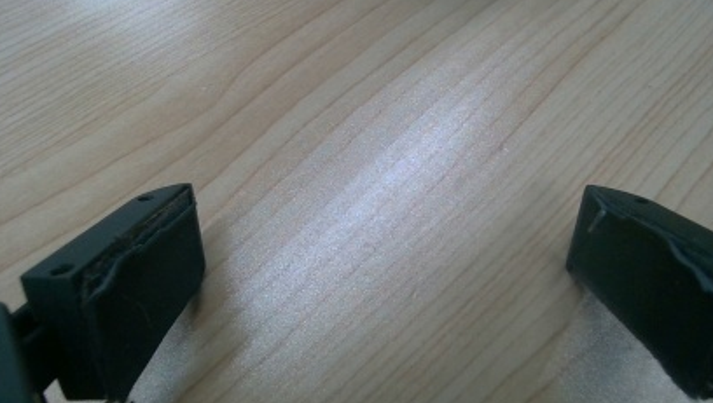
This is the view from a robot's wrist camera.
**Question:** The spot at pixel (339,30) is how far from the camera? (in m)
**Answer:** approx. 0.130 meters

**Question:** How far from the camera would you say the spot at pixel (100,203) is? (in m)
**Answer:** approx. 0.105 meters

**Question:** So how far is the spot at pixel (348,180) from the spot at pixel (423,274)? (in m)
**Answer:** approx. 0.033 meters

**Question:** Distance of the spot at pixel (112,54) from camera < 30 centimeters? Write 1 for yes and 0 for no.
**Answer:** 1

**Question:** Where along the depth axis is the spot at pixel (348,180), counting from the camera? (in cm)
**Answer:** approx. 10.8 centimeters

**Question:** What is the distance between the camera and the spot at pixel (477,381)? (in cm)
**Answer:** approx. 8.9 centimeters

